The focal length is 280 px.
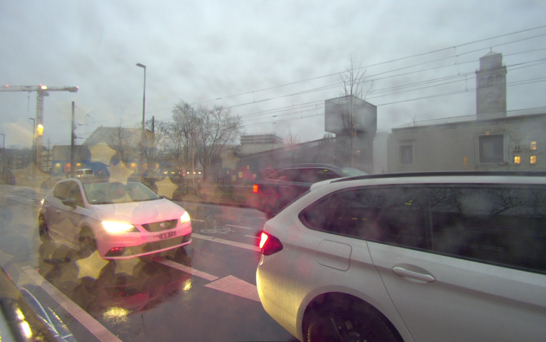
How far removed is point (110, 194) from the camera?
636 centimetres

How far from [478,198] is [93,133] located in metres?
43.6

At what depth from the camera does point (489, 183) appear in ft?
5.35

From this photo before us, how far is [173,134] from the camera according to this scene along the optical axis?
214ft

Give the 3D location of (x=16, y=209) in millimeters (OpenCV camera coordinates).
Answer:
(-11448, 1730, 12886)

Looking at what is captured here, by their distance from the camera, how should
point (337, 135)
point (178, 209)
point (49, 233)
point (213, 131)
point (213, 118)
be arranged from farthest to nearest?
point (213, 118) → point (213, 131) → point (337, 135) → point (49, 233) → point (178, 209)

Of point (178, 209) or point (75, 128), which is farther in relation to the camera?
point (75, 128)

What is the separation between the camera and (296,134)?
2593 centimetres

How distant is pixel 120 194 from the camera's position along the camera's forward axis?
648 centimetres

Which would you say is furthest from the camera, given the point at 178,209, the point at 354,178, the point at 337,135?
the point at 337,135

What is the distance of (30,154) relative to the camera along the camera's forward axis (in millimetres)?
43285

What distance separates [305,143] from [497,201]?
46.7 metres

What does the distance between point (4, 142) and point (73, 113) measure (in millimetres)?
30726

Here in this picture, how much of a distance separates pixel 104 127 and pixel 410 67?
41.4 m

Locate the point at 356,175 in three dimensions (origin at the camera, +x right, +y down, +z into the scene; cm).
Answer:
(67, 4, 217)

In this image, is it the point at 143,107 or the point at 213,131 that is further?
the point at 213,131

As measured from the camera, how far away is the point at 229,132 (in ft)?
256

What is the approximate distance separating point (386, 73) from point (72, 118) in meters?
40.1

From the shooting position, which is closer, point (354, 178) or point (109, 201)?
point (354, 178)

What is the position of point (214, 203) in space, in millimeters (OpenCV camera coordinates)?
(-2595, 1536, 13499)

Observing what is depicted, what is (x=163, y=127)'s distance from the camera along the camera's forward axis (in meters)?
72.4

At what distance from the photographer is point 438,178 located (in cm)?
177

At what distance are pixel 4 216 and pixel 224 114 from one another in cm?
7106
